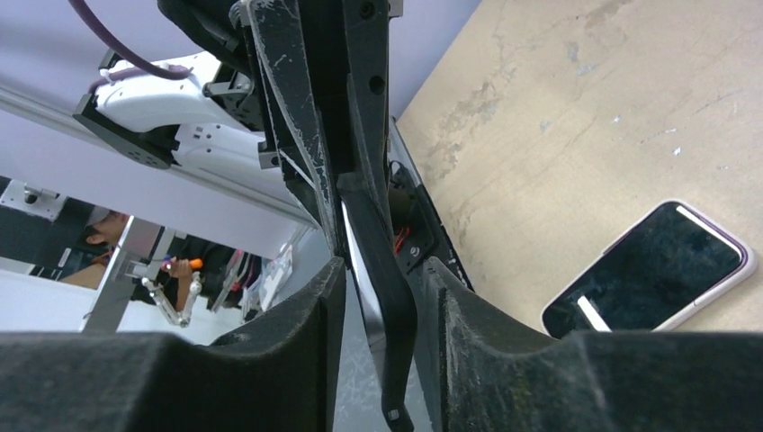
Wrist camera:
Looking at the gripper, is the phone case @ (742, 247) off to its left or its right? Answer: right
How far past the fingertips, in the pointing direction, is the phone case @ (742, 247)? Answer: approximately 6.1 cm
